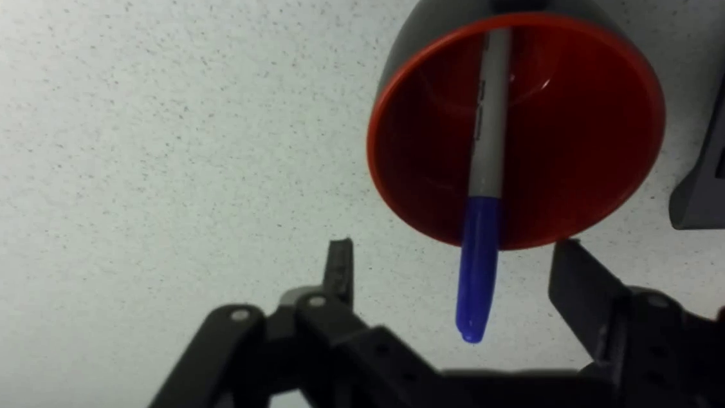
Of the two, point (366, 70) and point (605, 132), the farther is point (366, 70).
The real-world distance between point (580, 136) and point (49, 293) is approximately 42.7 centimetres.
Along the camera's viewing axis, point (49, 293) is 40.3 centimetres out.
Seen from the camera, point (601, 155) lies at a depth of 17.1 centimetres.
Between point (580, 136) and point (212, 285), the one that lies farther from the camera is point (212, 285).
